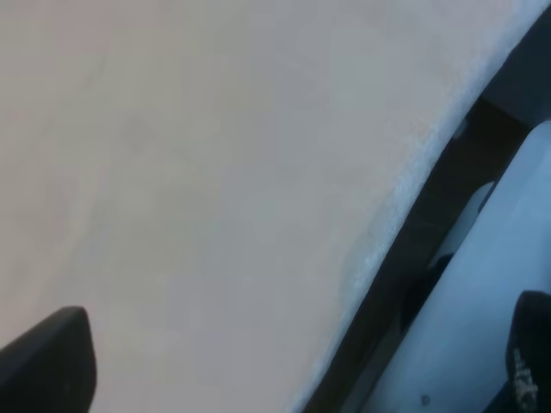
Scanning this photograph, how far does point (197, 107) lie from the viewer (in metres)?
0.42

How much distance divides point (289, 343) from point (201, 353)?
0.218ft

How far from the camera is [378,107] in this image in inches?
15.87

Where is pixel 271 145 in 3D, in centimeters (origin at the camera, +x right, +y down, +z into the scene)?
(-0.2, -4.5, 40.8)

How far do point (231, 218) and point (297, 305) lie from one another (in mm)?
84

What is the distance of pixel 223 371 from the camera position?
38.6 centimetres

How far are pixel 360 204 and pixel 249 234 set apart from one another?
0.09 metres

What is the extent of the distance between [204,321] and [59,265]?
116mm

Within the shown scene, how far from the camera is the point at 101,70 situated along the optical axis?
1.479ft

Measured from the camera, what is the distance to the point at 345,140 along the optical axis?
1.319ft

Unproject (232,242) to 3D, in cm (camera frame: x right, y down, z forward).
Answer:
(-3.3, 3.0, 40.8)

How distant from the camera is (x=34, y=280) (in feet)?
1.28

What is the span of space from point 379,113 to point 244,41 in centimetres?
12.1

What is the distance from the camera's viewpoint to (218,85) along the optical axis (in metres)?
0.42

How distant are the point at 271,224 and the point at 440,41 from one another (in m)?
0.19

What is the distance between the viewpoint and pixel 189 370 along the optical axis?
386 mm

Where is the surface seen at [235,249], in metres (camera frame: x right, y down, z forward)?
(-0.030, 0.035, 0.407)

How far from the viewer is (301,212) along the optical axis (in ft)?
1.31
